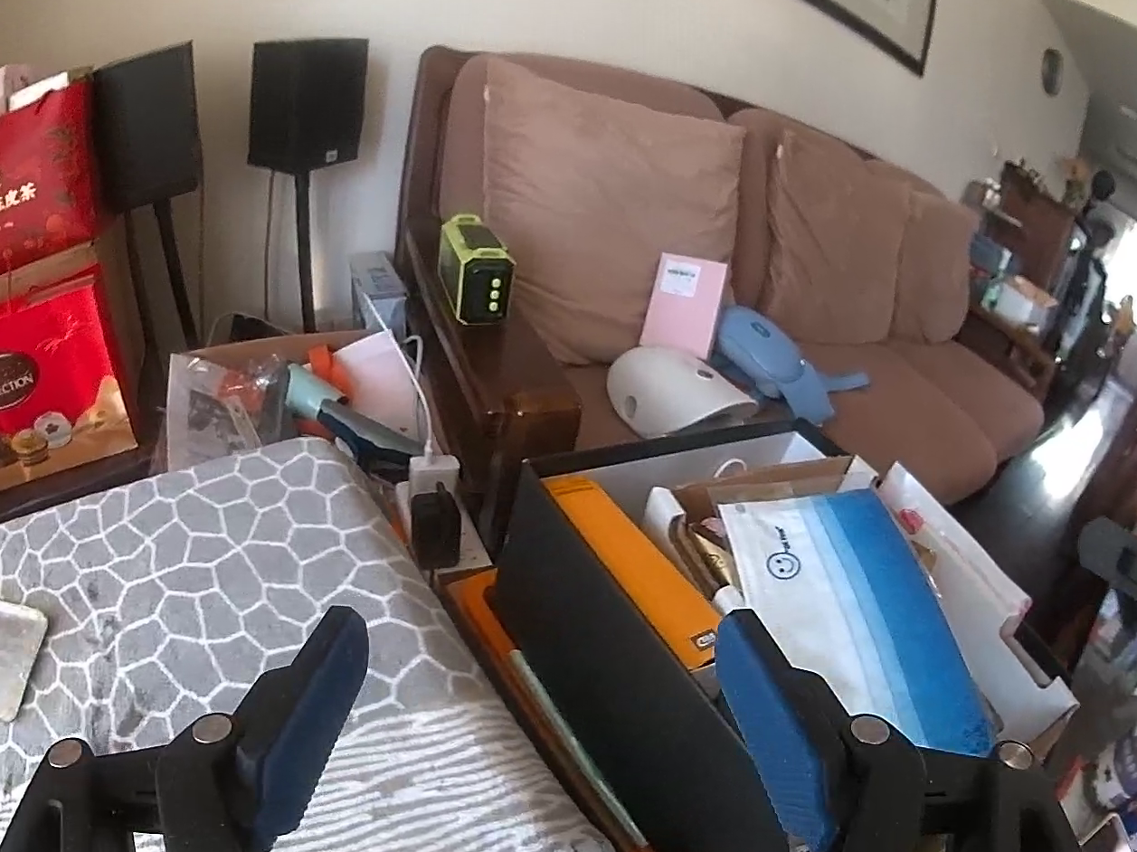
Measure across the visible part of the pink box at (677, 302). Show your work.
Actual span ≈ 11.7 cm
Edges: (650, 296), (719, 313)
Span in the image = √((719 − 650)² + (313 − 296)²) = 71 px
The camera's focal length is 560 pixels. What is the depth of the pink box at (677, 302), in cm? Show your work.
Distance = focal length × actual span ÷ span in the image = 560 × 11.7 ÷ 71 = 92.3 cm
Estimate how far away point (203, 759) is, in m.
0.058
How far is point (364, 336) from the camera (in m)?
0.812
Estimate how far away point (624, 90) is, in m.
0.873
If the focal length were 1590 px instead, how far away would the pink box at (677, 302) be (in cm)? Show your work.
Distance = focal length × actual span ÷ span in the image = 1590 × 11.7 ÷ 71 = 262.0 cm
